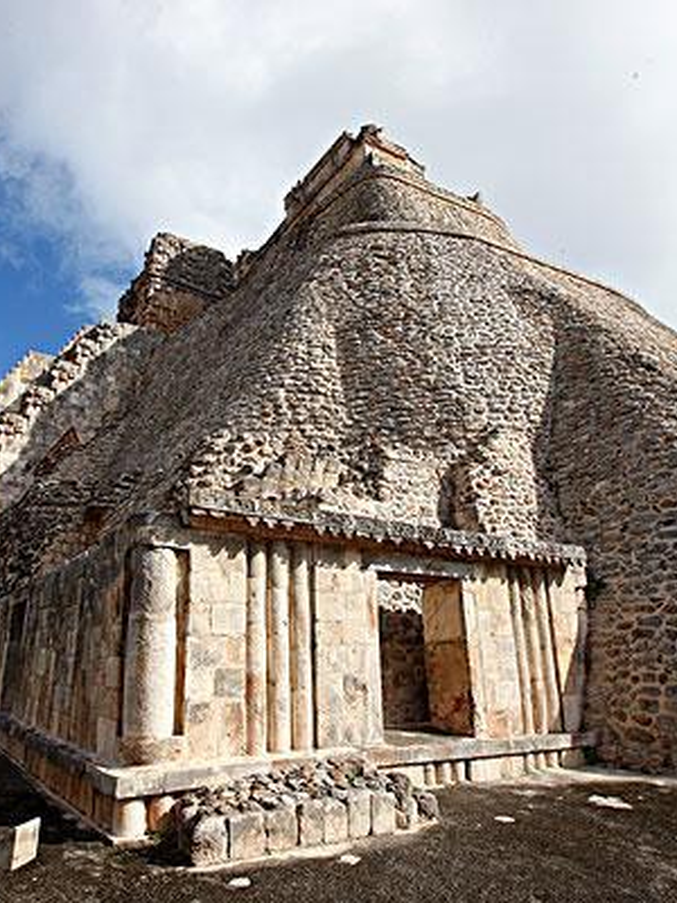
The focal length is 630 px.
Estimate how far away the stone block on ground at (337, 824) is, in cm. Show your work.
Endpoints: (335, 799), (335, 844)
Actual size ≈ 35.5 cm
Apparent size = 844 - 799 = 45 px
Distance from the camera = focal length · actual size / apparent size = 630 · 35.5 / 45 = 497.0 cm
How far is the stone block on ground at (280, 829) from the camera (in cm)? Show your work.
Endpoints: (280, 807), (283, 853)
Actual size ≈ 34.5 cm
Apparent size = √((283 - 280)² + (853 - 807)²) = 46 px
Distance from the camera = focal length · actual size / apparent size = 630 · 34.5 / 46 = 472.5 cm
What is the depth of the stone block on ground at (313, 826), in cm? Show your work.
Endpoints: (311, 799), (311, 847)
Actual size ≈ 37.0 cm
Apparent size = 847 - 799 = 48 px
Distance from the camera = focal length · actual size / apparent size = 630 · 37.0 / 48 = 485.6 cm
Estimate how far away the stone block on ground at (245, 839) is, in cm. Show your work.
Endpoints: (248, 812), (248, 860)
Actual size ≈ 35.8 cm
Apparent size = 860 - 812 = 48 px
Distance from the camera = focal length · actual size / apparent size = 630 · 35.8 / 48 = 469.9 cm
